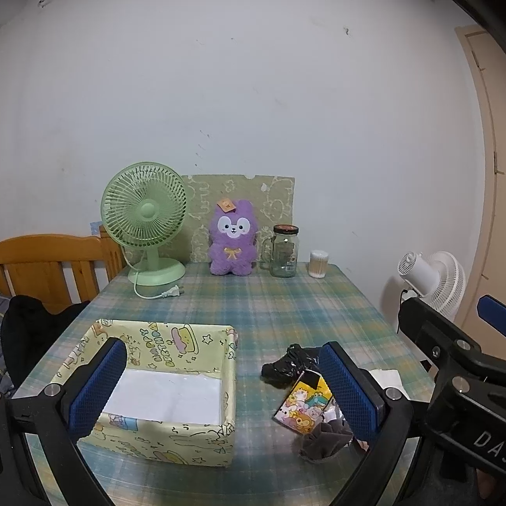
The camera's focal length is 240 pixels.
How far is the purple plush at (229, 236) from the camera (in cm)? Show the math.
Real span ≈ 12.6 cm
Opposite edges: (210, 236), (254, 238)
Apparent span = √((254 − 210)² + (238 − 236)²) = 44 px
Depth = focal length × real span / apparent span = 240 × 12.6 / 44 = 68.7 cm
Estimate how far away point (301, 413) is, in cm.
23.5
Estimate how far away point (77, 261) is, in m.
0.768
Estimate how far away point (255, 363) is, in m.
0.364
